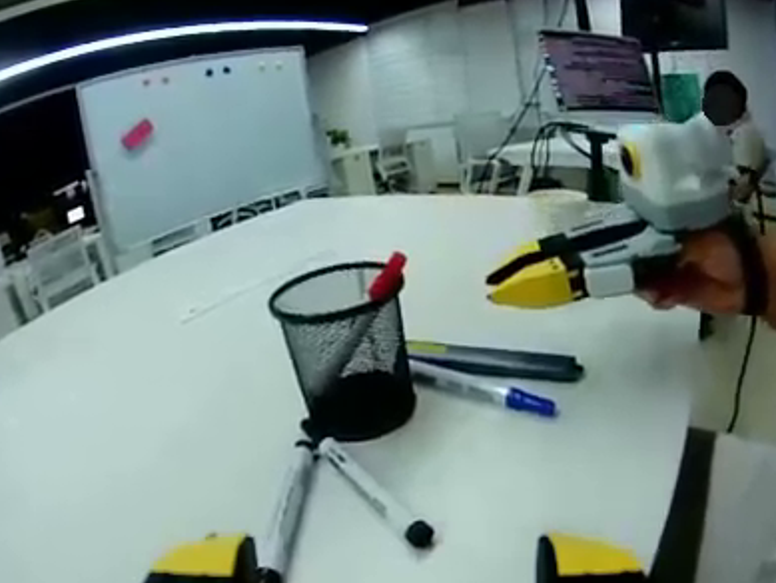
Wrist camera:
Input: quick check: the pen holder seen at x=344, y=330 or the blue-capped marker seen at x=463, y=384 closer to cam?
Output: The pen holder.
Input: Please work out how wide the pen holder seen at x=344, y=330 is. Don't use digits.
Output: Seven centimetres.
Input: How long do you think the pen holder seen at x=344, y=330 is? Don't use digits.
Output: Thirteen centimetres.
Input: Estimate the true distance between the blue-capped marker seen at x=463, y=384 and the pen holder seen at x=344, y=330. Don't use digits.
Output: Eleven centimetres.
